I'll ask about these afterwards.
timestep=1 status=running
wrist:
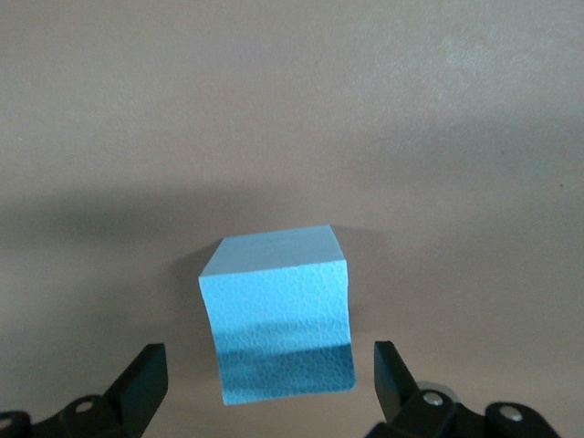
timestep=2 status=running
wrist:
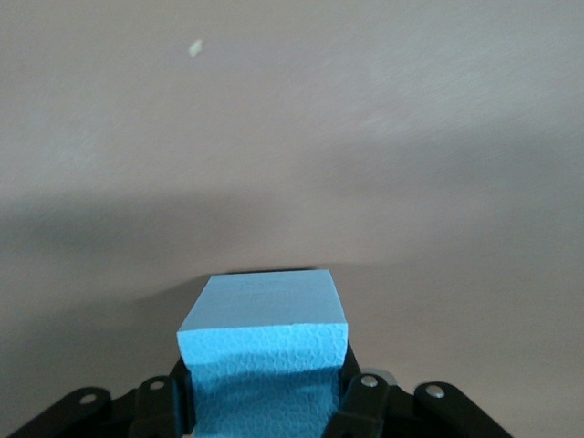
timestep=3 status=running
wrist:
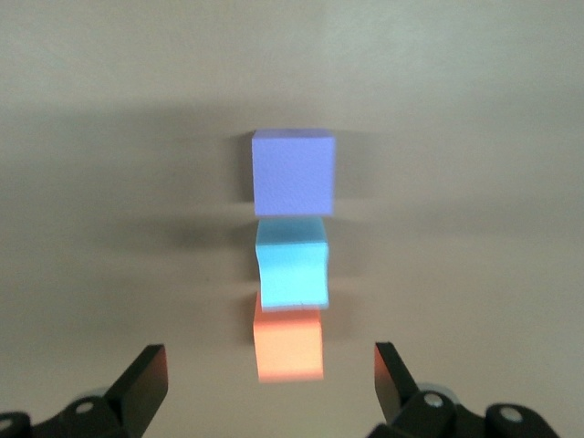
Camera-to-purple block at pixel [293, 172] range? roughly 25.3 centimetres
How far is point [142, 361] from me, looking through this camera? roughly 13.1 centimetres
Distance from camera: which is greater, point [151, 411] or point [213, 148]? point [213, 148]
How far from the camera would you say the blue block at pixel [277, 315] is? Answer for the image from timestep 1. roughly 13.7 centimetres
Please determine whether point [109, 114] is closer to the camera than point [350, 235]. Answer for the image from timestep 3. yes
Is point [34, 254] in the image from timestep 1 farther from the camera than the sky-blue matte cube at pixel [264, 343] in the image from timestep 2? yes
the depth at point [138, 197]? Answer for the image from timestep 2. roughly 17.8 centimetres
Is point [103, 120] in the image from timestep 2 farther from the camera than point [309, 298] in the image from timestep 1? yes
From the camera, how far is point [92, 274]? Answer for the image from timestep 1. roughly 19.4 centimetres
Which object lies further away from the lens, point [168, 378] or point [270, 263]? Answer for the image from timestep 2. point [270, 263]
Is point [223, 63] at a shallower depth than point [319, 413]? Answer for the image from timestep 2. no
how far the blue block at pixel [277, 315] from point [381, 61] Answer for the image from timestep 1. roughly 13.4 centimetres
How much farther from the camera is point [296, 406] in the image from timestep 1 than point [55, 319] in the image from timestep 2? 3.6 centimetres
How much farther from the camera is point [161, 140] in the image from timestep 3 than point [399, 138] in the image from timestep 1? 11.9 centimetres
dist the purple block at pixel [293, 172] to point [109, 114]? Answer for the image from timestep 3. roughly 16.9 centimetres
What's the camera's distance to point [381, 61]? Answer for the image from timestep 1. roughly 17.7 centimetres
